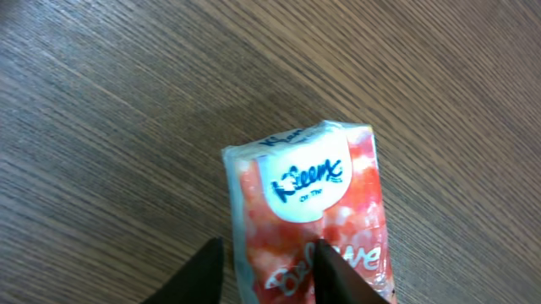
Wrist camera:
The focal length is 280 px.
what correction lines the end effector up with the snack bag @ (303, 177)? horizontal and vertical Right: 11 millimetres, up: 30 millimetres
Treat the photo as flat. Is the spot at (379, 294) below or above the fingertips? Below
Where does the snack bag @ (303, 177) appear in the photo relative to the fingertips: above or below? Above
